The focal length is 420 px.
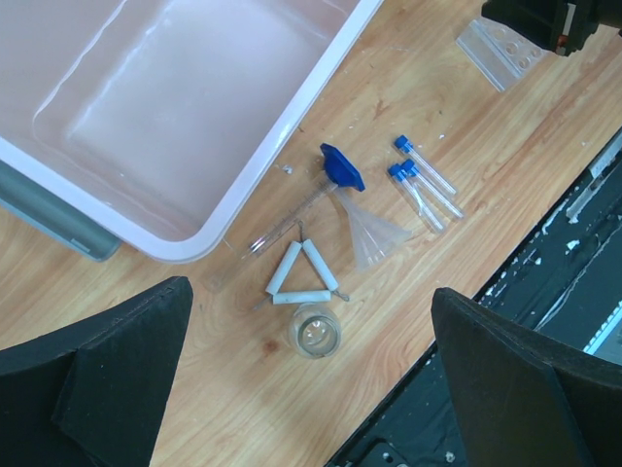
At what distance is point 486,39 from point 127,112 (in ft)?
1.249

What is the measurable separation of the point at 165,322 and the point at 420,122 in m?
0.378

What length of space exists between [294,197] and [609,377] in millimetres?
355

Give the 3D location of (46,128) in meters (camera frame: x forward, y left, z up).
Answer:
(0.360, 0.229, 0.090)

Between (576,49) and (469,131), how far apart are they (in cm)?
12.0

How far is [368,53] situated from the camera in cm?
43.7

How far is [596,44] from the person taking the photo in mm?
471

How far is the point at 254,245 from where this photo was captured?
404 millimetres

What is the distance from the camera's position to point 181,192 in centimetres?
39.9

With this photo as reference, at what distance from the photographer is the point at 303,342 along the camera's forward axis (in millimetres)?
328

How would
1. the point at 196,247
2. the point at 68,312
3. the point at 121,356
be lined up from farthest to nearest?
the point at 68,312, the point at 196,247, the point at 121,356

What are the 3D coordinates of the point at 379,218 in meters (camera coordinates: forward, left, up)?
(0.421, -0.068, 0.015)

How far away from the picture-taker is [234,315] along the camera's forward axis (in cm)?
39.7

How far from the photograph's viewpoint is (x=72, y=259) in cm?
38.5

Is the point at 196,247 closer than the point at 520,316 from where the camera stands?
Yes

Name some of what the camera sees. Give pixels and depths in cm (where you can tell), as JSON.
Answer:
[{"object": "funnel", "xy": [373, 233], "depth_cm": 41.9}, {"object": "white wire triangle", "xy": [301, 275]}, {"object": "blue-tipped rod", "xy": [341, 167], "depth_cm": 37.8}, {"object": "upright beaker", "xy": [314, 331]}]

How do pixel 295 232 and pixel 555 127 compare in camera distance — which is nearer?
pixel 295 232

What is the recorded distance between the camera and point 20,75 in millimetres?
313
